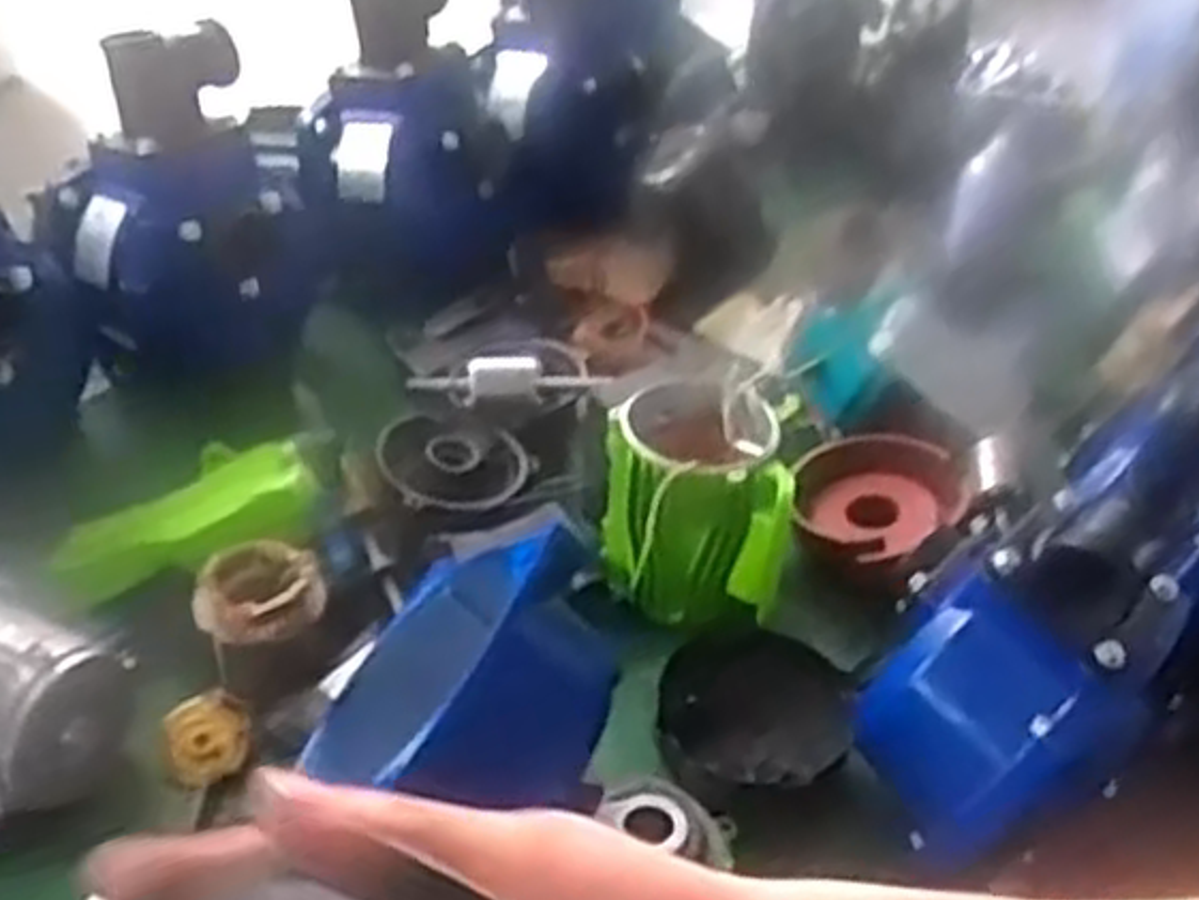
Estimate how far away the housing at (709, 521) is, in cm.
113.3
